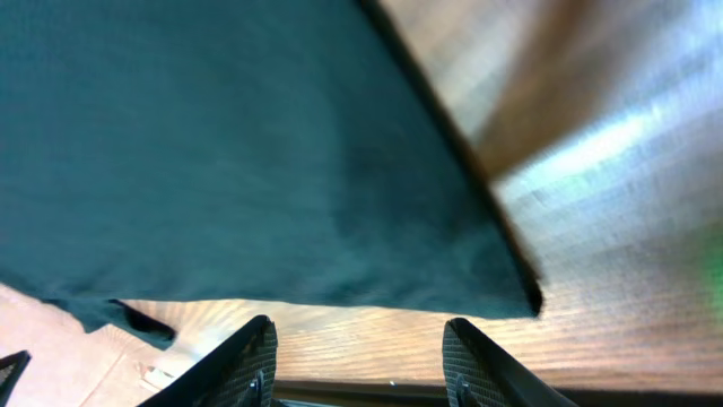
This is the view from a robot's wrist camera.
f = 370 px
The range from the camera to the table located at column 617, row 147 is 7 centimeters.
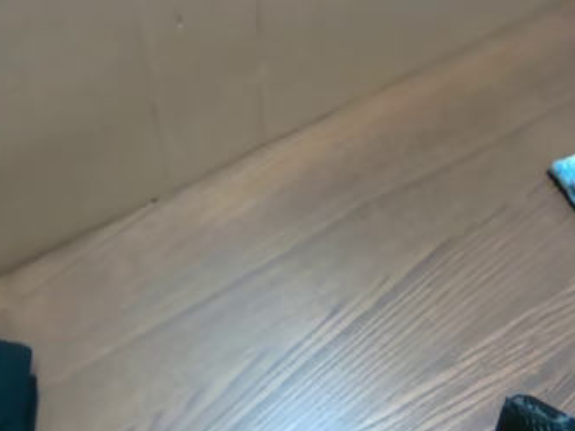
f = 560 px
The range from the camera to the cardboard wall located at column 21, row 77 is 51 centimeters.
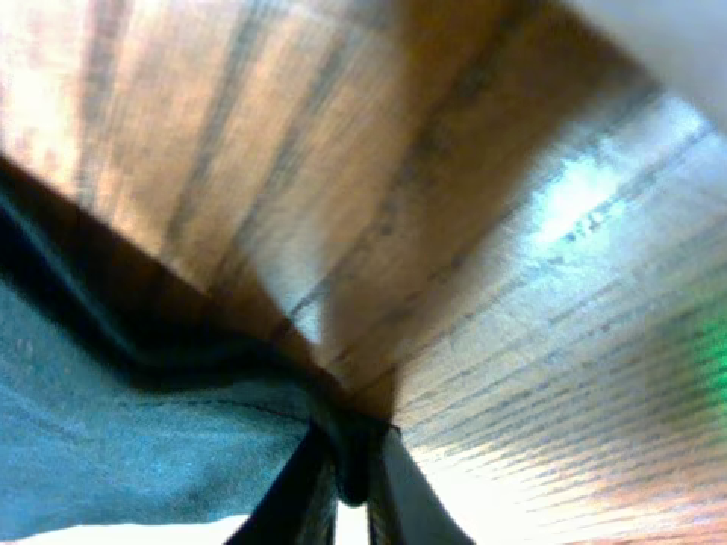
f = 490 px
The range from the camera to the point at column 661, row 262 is 5 centimeters.
